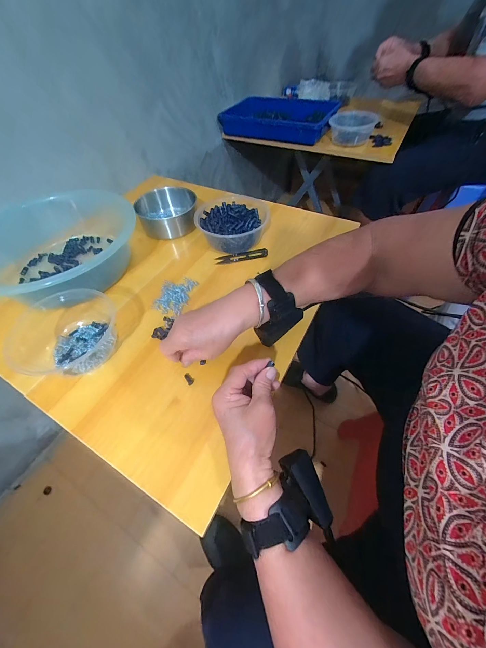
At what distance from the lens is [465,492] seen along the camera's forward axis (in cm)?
18.0

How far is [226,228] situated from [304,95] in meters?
0.652

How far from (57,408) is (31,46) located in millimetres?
574

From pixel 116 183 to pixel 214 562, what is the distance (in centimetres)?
90.6

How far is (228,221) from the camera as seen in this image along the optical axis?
19.07 inches

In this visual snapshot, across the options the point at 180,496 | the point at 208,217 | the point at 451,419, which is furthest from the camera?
the point at 208,217

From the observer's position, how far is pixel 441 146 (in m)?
0.630

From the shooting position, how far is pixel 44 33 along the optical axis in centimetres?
40.9

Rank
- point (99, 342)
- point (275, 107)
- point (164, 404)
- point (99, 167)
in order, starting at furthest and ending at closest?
1. point (275, 107)
2. point (99, 167)
3. point (99, 342)
4. point (164, 404)

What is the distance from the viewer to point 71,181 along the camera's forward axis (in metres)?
0.515

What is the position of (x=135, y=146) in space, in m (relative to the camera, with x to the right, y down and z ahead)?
(-0.258, -0.429, 0.607)

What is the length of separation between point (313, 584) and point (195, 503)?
122 mm

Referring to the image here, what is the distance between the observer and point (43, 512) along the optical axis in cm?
65.1

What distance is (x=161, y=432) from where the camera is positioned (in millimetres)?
298

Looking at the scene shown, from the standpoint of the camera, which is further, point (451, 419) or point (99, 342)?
point (99, 342)

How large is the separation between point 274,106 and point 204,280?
2.172 feet

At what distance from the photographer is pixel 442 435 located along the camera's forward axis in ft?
0.685

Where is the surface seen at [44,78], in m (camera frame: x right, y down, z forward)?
(-0.345, -0.428, 0.438)

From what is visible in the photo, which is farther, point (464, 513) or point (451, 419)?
point (451, 419)

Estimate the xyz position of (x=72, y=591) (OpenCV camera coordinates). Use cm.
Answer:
(-38.4, 60.1, 56.6)

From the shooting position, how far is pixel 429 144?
640mm

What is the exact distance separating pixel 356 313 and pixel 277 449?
1.477ft

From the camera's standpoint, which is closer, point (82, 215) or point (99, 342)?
point (99, 342)
